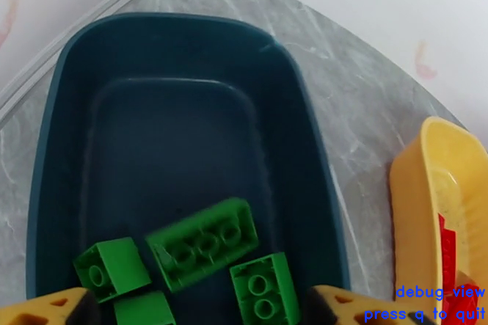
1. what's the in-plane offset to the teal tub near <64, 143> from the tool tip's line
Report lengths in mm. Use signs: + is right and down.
-87, -8
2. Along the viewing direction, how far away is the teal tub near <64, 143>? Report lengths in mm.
177
